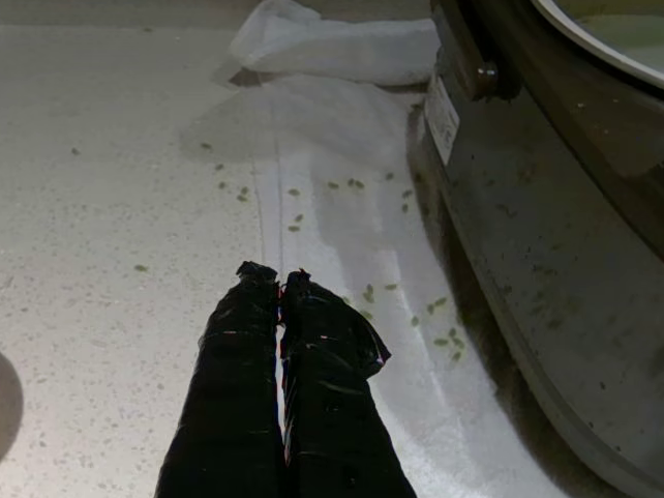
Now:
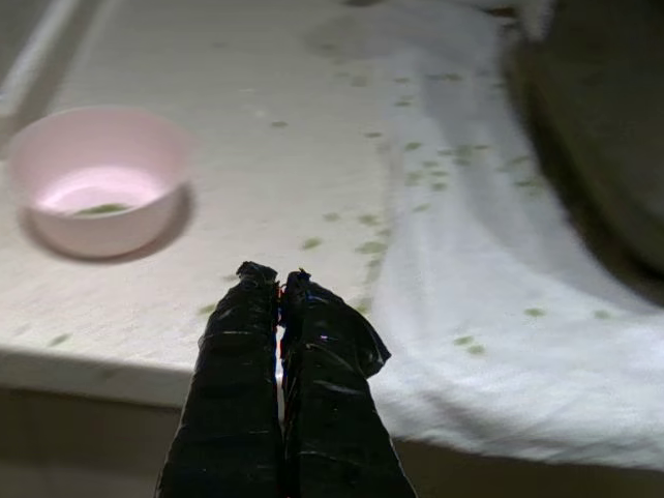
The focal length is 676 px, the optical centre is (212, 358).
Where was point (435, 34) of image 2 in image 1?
[334, 123]
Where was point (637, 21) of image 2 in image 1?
[569, 188]
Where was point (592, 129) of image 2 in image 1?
[520, 304]
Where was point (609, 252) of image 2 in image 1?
[552, 442]
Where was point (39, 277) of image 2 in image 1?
out of view
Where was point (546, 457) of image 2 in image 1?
out of view
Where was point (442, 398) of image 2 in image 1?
out of view
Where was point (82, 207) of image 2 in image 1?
out of view
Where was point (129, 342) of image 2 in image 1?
out of view
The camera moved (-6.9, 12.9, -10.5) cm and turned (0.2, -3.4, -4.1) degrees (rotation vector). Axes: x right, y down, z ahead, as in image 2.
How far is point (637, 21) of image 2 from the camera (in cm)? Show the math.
In image 1: (569, 188)
Lens distortion: small
Corrected for the turn = (569, 188) rotated by (-0.2, 3.4, 4.1) degrees = (633, 213)
Disparity in y = 213 - 21 = 192 px
Pixels from centre = 213 - 358 = -145 px
Depth = (focal length * move down - pixels from centre * move ahead) / disparity = (676 * 12.9 - (-145) * (-10.5)) / 192 = (8720.4 - 1522.5) / 192 = 7197.9 / 192 = 37.5 cm
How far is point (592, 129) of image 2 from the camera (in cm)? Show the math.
In image 1: (520, 304)
Lens distortion: small
Corrected for the turn = (520, 304) rotated by (-0.2, 3.4, 4.1) degrees = (573, 329)
Disparity in y = 329 - 129 = 200 px
Pixels from centre = 329 - 358 = -29 px
Depth = (focal length * move down - pixels from centre * move ahead) / disparity = (676 * 12.9 - (-29) * (-10.5)) / 200 = (8720.4 - 304.5) / 200 = 8415.9 / 200 = 42.1 cm
